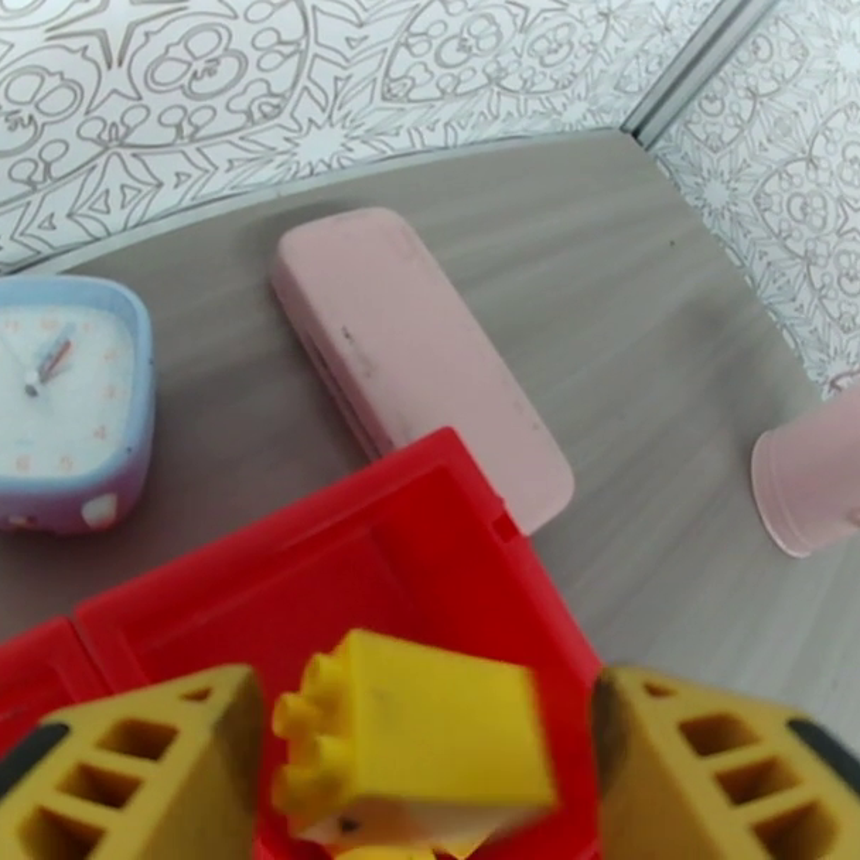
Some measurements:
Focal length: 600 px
claw tip to the yellow lego at <416, 741> distance: 1.0 cm
the small blue clock lateral offset from jaws: 13.2 cm left
move to the pink case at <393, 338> in tool frame: 1.0 cm left, then 0.1 cm up, then 16.9 cm forward
the small blue clock ahead of fingertips along the gripper's pointing direction: 9.5 cm
EE-frame vertical error the small blue clock: 0.7 cm up
